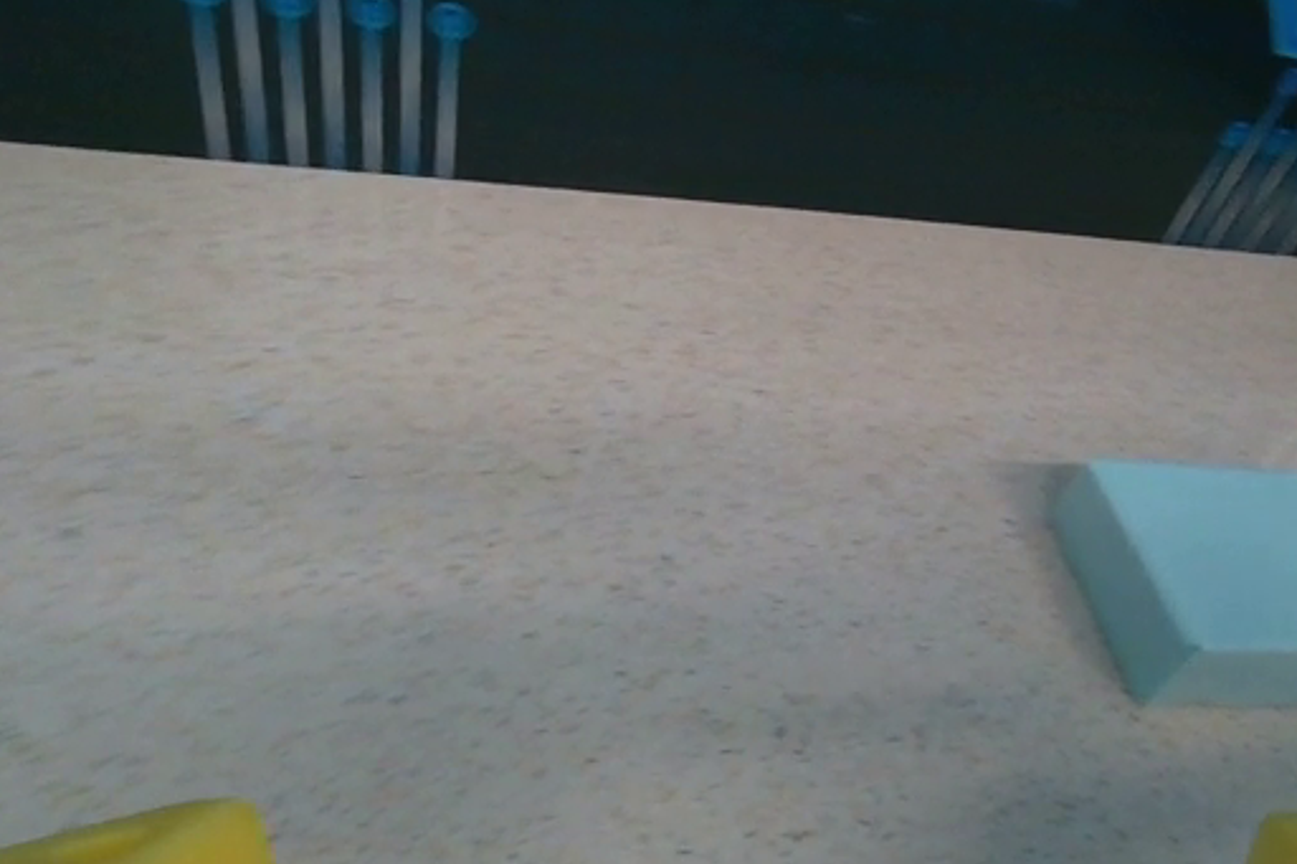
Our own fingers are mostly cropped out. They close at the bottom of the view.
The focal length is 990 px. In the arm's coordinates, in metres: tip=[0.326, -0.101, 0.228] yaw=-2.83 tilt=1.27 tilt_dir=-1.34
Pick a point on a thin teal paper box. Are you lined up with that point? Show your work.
Thin teal paper box: at (1240, 586)
Going straight down, the gripper lands: below the picture
Offset right in the picture ≈ 0.253 m
Offset up in the picture ≈ 0.227 m
Picture right, in the arm's axes = (cos(yaw), sin(yaw)) = (cos(-2.83), sin(-2.83)) = (-0.952, -0.307)
Picture up, in the arm's axes = (-sin(yaw), cos(yaw)) = (0.307, -0.952)
Move = offset right · picture right + offset up · picture up = 0.253 · (-0.952, -0.307) + 0.227 · (0.307, -0.952) = (-0.171, -0.294) m
Target = tip + move = (0.326, -0.101) + (-0.171, -0.294) = (0.155, -0.395) m
Length of the move = √((-0.171)² + (-0.294)²) = 0.340 m
Lined up (within 0.02 m)? 0.340 ≥ 0.02, so no
